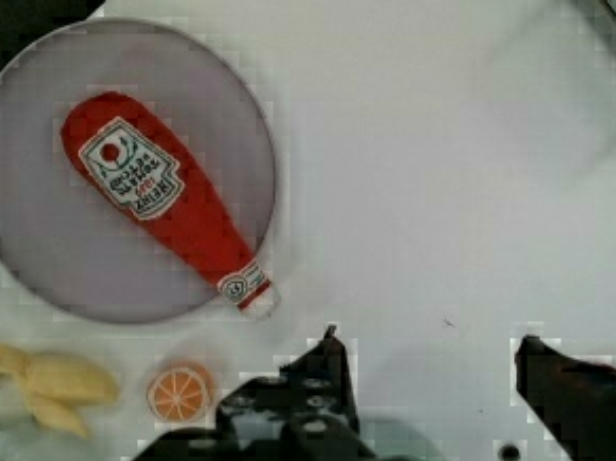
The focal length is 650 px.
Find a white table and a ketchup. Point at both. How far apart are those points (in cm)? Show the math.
White table: pixel (485, 159), depth ≈ 52.8 cm
Ketchup: pixel (157, 208), depth ≈ 48.2 cm
Offset across the image ≈ 25.8 cm
Depth offset = 52.8 − 48.2 = 4.6 cm
Total distance = √(offset across the image² + depth offset²) = √(25.8² + 4.6²) = 26.2 cm
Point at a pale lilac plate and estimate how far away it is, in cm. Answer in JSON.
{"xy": [28, 231], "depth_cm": 51.5}
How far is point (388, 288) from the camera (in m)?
0.53
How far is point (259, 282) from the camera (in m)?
0.50
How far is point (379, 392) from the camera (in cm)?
52.2
